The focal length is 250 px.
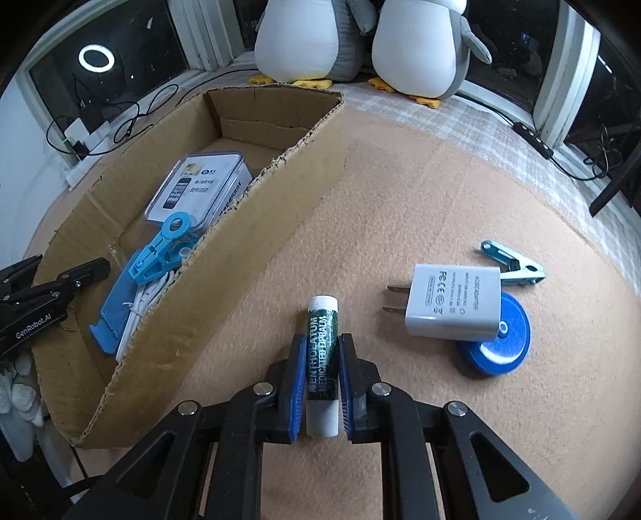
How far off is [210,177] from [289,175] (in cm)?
7.5

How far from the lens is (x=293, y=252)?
0.157m

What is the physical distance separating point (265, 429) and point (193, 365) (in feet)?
0.291

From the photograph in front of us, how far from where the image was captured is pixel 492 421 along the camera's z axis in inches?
3.90

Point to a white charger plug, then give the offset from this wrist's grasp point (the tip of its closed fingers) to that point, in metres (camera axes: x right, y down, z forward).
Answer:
(452, 305), offset (0.059, -0.024, -0.028)

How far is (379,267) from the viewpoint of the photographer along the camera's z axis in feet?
0.483

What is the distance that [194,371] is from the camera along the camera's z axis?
0.418ft

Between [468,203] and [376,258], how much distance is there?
9.5 cm

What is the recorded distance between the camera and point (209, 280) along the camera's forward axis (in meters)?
0.100

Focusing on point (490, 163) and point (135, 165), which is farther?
point (490, 163)

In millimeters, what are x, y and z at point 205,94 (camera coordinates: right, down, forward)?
(-117, -185, 177)

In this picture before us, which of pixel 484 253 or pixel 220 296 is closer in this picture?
pixel 220 296

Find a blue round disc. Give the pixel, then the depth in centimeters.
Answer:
(506, 347), 10.4 centimeters

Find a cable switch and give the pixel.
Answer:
(533, 136)

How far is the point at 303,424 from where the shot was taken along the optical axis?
112mm

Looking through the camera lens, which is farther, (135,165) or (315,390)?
(135,165)

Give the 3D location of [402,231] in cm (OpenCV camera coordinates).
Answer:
(5.4, -3.1, 15.7)

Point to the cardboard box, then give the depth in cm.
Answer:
(256, 224), 11.1 cm

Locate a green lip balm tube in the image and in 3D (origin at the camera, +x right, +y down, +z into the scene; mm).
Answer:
(321, 352), at (0, 34, 110)

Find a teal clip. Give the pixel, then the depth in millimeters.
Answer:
(512, 264), 131 millimeters

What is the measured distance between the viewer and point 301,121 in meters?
0.163

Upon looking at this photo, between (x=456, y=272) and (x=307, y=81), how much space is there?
0.341 metres

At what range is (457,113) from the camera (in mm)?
233
